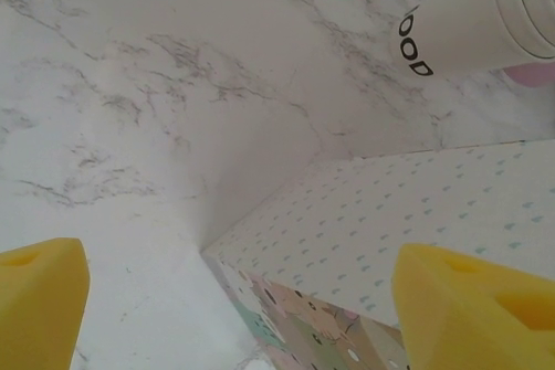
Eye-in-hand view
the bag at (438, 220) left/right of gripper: right
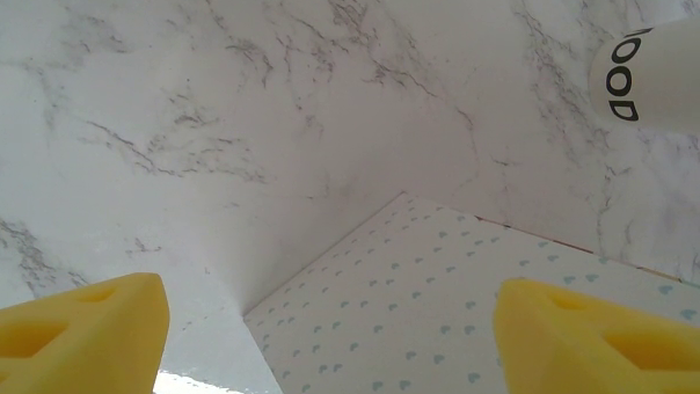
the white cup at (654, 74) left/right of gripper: right
